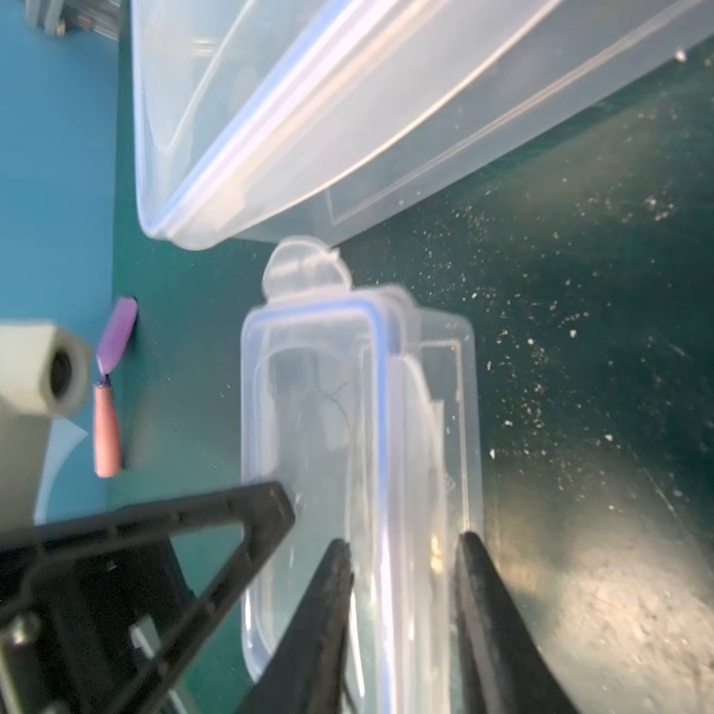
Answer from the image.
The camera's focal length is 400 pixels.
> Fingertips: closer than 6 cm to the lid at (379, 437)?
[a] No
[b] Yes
[b]
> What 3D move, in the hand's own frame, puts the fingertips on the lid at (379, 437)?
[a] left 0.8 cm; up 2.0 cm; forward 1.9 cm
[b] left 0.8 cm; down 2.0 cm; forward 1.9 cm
[a]
